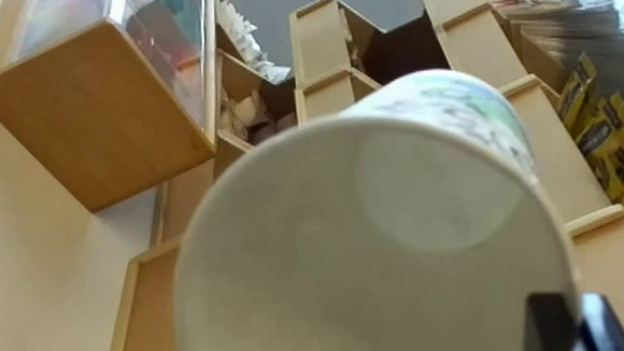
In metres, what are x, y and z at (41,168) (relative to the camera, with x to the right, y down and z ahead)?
(-0.168, -0.003, 0.530)

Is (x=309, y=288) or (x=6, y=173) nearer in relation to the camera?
(x=309, y=288)

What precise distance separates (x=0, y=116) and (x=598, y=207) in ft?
1.161

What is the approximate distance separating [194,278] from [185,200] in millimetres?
504

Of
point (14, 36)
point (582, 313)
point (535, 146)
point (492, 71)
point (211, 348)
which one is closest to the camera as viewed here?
point (582, 313)

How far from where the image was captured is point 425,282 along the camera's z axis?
0.664ft

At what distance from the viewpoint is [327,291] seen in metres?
0.198

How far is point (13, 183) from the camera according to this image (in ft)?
1.622

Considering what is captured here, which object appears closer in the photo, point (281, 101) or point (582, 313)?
point (582, 313)

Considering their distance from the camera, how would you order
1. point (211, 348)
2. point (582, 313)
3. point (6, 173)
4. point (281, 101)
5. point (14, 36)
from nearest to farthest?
point (582, 313) < point (211, 348) < point (6, 173) < point (14, 36) < point (281, 101)

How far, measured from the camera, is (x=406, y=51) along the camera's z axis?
826mm

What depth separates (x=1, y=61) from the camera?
50.5 centimetres

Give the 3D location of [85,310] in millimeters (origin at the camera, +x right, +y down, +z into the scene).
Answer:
(-136, 83, 498)

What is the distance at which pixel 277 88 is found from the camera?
0.885 m

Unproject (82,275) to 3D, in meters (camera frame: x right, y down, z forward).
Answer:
(-0.142, 0.064, 0.516)

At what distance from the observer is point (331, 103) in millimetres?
660

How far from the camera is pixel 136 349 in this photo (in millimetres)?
500

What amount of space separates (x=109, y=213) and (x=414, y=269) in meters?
0.417

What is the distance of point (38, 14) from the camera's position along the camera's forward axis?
53.9 centimetres

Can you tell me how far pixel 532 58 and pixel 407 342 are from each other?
0.525m

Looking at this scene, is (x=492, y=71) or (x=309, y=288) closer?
(x=309, y=288)

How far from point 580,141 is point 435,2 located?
28.9 centimetres
